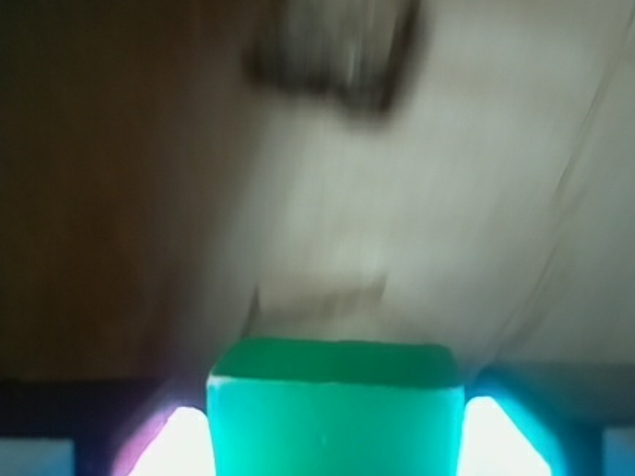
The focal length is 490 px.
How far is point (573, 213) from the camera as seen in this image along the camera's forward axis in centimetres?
10.4

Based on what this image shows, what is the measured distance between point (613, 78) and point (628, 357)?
0.200 ft

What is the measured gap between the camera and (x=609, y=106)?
0.337 ft

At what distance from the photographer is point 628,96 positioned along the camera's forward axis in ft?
0.336

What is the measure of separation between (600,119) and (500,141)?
0.022 meters

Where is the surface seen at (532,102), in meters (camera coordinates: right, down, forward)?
(0.047, -0.030, 0.104)

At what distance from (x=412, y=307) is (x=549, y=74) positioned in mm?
59

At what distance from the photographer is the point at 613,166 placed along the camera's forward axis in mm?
103

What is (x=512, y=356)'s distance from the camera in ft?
0.348

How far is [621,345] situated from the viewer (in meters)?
0.103

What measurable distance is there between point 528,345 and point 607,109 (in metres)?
0.055

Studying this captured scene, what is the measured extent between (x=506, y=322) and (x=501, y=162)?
0.035 metres

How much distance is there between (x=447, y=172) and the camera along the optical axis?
107mm

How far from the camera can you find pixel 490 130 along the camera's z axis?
105 millimetres

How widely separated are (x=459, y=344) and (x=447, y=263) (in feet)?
0.060

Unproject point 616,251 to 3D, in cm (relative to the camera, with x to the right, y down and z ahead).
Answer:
(6.5, 0.3, 10.3)

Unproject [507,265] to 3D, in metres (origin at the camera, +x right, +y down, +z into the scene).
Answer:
(0.042, 0.006, 0.106)

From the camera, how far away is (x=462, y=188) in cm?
10.6
